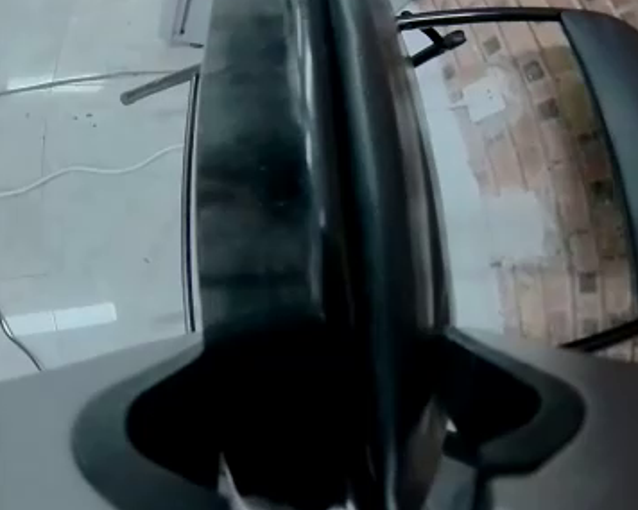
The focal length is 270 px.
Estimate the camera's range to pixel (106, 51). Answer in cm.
Roughly 42.4 cm from the viewpoint.

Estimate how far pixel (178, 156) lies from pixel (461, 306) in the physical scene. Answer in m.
Around 0.758 m.

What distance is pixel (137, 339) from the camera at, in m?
Around 0.495 m.

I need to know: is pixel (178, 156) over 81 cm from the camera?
no

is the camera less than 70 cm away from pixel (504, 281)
yes

